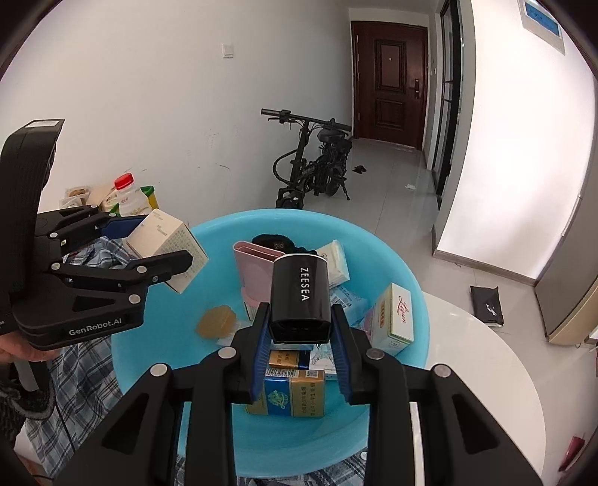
Where in the image do you see a black glossy ZEESEA case, and how far from the camera (in metres)? -> (301, 297), 0.108 meters
Which is closer: pixel (296, 415), pixel (419, 179)? -> pixel (296, 415)
How far back from the lens is pixel (438, 113), in metres? Leave out the unit. -> 2.038
